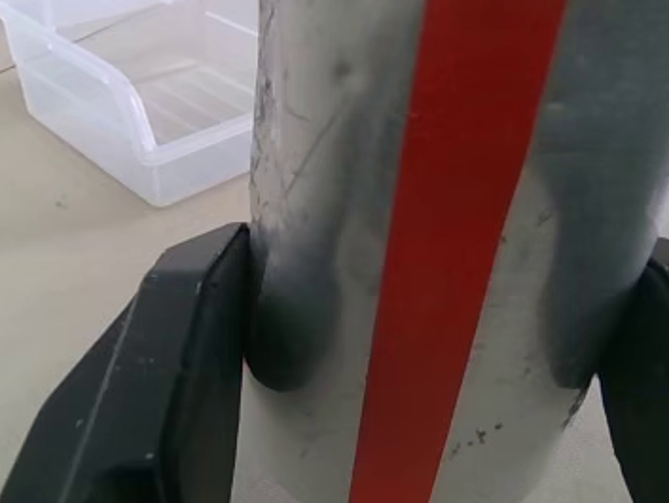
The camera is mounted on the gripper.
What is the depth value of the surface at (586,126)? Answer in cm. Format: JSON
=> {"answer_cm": 6.2}
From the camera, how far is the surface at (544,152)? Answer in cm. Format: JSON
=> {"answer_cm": 6.3}
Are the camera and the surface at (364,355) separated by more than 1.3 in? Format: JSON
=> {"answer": true}
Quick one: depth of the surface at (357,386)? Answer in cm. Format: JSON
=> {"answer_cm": 8.2}
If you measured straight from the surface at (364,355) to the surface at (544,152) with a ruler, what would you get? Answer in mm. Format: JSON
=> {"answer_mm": 29}
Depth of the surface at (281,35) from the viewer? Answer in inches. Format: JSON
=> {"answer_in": 2.6}
